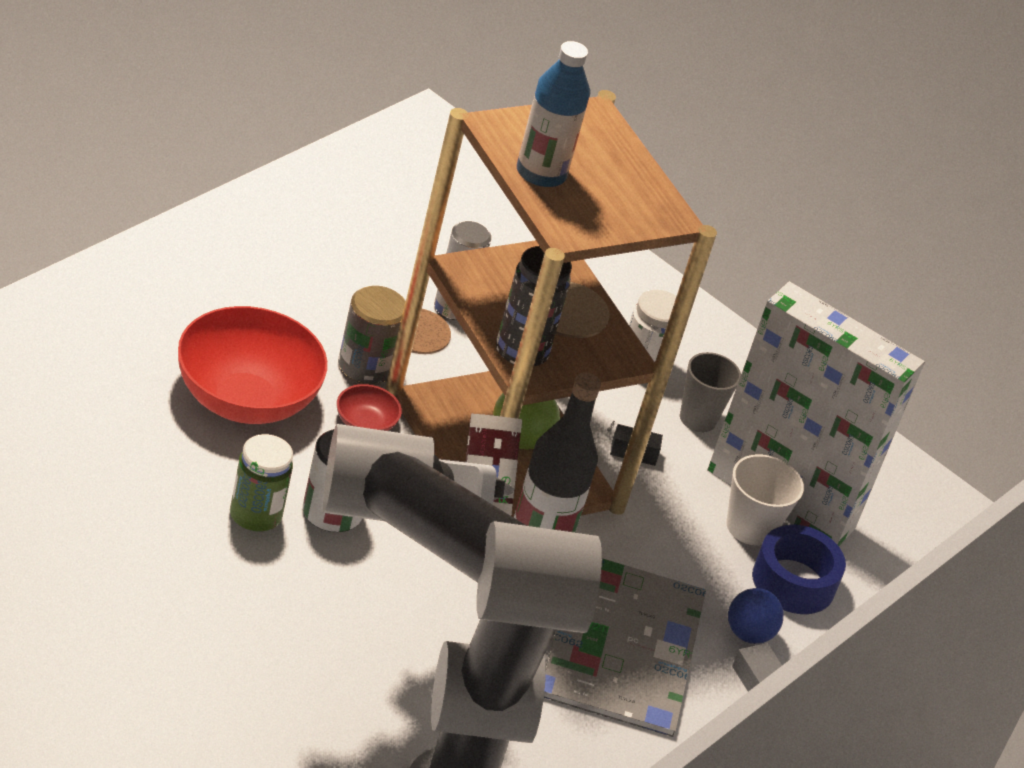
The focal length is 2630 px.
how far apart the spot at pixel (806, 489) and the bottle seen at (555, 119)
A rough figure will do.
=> 65 centimetres
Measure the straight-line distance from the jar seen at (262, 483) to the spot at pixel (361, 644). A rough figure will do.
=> 22 centimetres
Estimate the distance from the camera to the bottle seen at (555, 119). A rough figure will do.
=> 292 centimetres
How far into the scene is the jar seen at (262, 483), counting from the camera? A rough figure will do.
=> 307 centimetres
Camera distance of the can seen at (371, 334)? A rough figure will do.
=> 330 centimetres
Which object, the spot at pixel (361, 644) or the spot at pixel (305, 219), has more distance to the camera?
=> the spot at pixel (305, 219)
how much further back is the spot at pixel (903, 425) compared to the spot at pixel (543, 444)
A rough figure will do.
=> 154 centimetres
